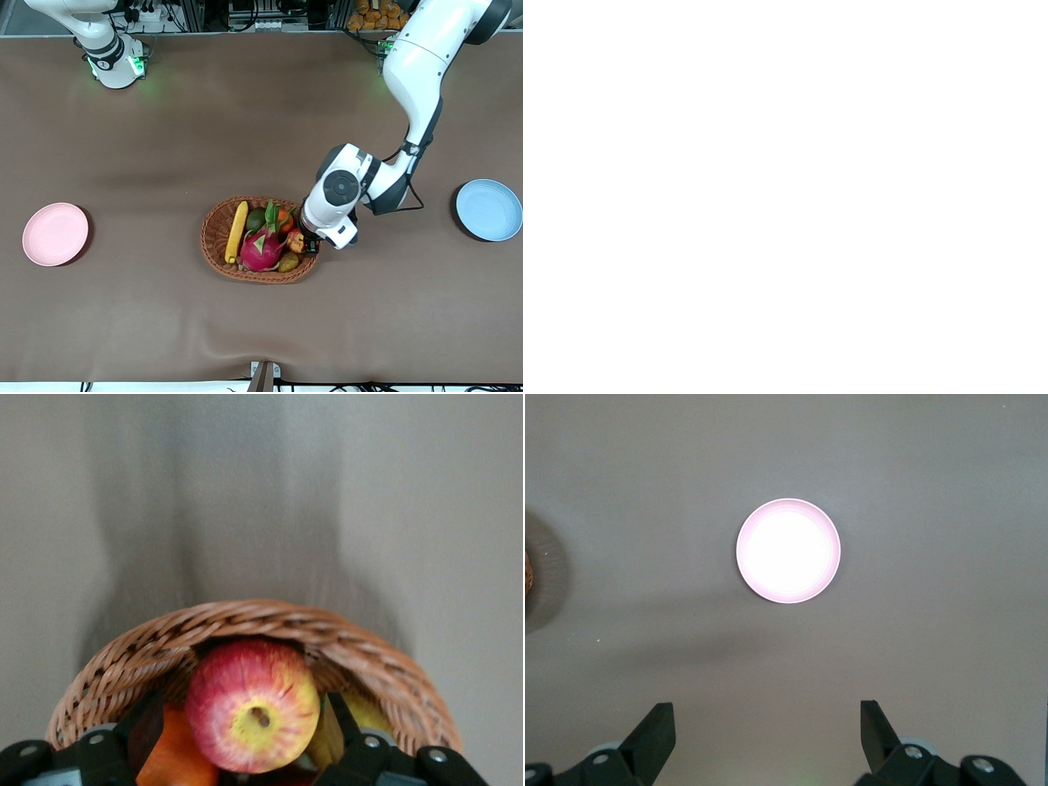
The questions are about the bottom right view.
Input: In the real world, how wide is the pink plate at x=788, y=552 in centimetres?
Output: The real-world width of the pink plate at x=788, y=552 is close to 19.7 centimetres.
